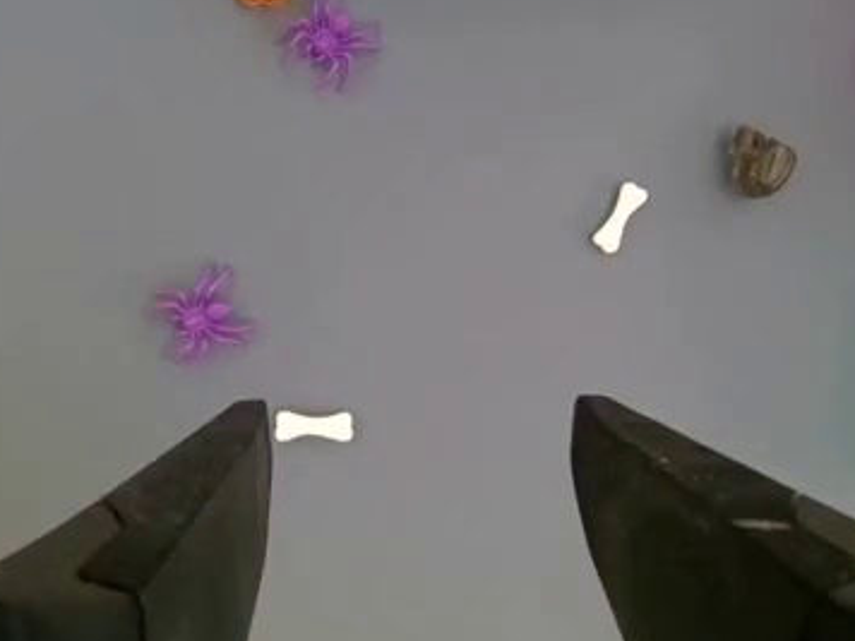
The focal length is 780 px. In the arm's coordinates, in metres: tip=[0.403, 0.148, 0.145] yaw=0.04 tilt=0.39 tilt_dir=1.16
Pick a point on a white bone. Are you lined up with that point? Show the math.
White bone: pixel (315, 426)
Where the gripper would land: (300, 366)
Gap right in the image ≈ 0.005 m
Gap up in the image ≈ -0.019 m
Image right, in the arm's axes = (cos(yaw), sin(yaw)) = (cos(0.04), sin(0.04)) = (0.999, 0.040)
Image up, in the arm's axes = (-sin(yaw), cos(yaw)) = (-0.040, 0.999)
Move = gap right * image right + gap up * image up = 0.005 * (0.999, 0.040) + (-0.019) * (-0.040, 0.999) = (0.006, -0.019) m
New position = tip + move = (0.403, 0.148) + (0.006, -0.019) = (0.409, 0.129) m
Length of the move = sqrt(0.006^2 + (-0.019)^2) = 0.01992 m
Lined up (within 0.02 m)? 0.01992 < 0.02, so yes
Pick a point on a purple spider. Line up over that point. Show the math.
Purple spider: pixel (207, 315)
Where the gripper would land: (300, 366)
Gap right in the image ≈ -0.029 m
Gap up in the image ≈ 0.016 m
Image right, in the arm's axes = (cos(yaw), sin(yaw)) = (cos(0.04), sin(0.04)) = (0.999, 0.040)
Image up, in the arm's axes = (-sin(yaw), cos(yaw)) = (-0.040, 0.999)
Move = gap right * image right + gap up * image up = -0.029 * (0.999, 0.040) + 0.016 * (-0.040, 0.999) = (-0.030, 0.015) m
New position = tip + move = (0.403, 0.148) + (-0.030, 0.015) = (0.373, 0.163) m
Length of the move = sqrt((-0.030)^2 + 0.015^2) = 0.034 m
Lined up before moving (within 0.02 m)? 0.034 >= 0.02, so no
